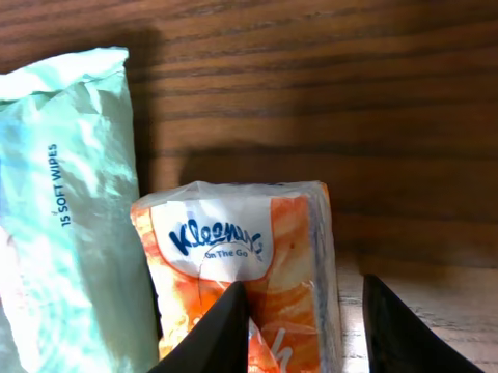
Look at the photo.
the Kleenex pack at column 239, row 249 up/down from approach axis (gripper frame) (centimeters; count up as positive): 2.1
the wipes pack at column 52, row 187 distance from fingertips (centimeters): 7.2
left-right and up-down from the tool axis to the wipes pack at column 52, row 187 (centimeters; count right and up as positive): [-6.3, 3.5]
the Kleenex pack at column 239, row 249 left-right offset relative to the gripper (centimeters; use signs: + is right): -1.4
